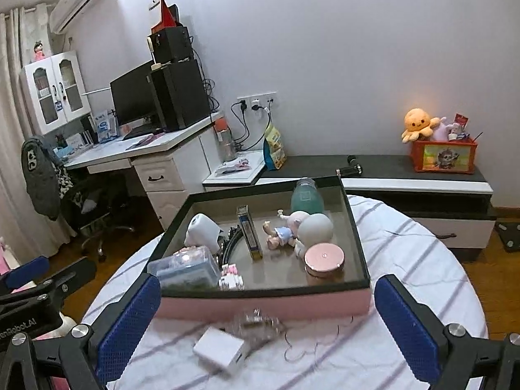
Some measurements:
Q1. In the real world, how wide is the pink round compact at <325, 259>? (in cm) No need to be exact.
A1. 4 cm

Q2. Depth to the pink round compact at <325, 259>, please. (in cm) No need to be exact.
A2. 27 cm

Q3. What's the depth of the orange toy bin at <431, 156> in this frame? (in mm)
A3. 1010 mm

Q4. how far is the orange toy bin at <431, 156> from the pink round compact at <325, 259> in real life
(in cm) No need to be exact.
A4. 107 cm

